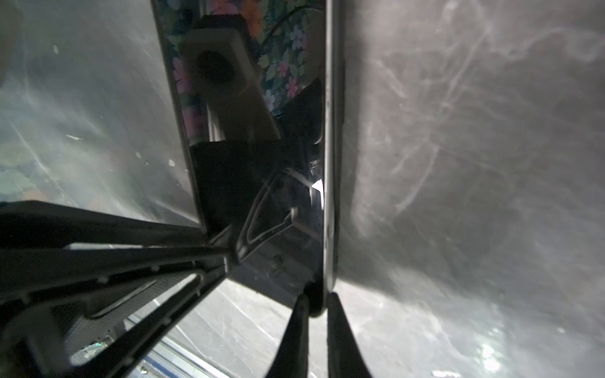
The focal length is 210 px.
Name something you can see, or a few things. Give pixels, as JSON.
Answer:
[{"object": "phone", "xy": [262, 196]}]

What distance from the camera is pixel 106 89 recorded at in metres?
0.118

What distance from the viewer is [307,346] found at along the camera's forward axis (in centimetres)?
7.2

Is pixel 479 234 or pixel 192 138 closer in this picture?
pixel 479 234

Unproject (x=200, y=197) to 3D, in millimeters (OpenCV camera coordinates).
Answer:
(-61, 7, 112)

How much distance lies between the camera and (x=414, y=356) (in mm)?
108

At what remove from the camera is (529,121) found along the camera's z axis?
0.200 feet

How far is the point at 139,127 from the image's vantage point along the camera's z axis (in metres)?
0.119

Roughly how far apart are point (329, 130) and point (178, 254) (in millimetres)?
81

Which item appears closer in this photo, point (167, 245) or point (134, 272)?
point (134, 272)

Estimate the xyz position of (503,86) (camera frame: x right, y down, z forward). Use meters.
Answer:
(0.054, -0.026, 0.060)

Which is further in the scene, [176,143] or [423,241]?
[176,143]

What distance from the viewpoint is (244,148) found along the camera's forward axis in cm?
9.3

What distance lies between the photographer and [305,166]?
0.086m

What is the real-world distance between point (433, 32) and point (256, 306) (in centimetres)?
16.0

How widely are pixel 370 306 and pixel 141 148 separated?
0.154 meters

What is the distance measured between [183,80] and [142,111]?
0.046 meters

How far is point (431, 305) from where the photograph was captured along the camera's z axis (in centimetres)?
9.4
